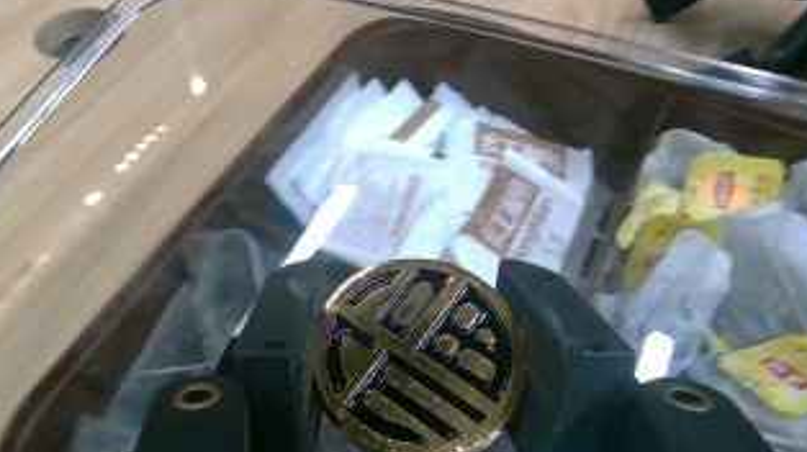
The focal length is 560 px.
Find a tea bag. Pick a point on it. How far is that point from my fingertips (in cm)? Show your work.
Where the fingertips would meet: pixel (405, 325), depth ~ 11.4 cm
Tea bag: pixel (798, 294), depth ~ 17.5 cm
Ahead = object depth - fingertip depth = 17.5 - 11.4 = 6.1 cm
Right of the fingertips ~ 13.0 cm
Down from the fingertips ~ -0.6 cm
Straight-line distance = sqrt(ahead**2 + right**2 + down**2) = sqrt(6.1**2 + 13.0**2 + (-0.6)**2) = 14.4 cm
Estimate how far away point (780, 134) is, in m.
0.203
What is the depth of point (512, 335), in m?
0.088
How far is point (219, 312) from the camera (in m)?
0.182
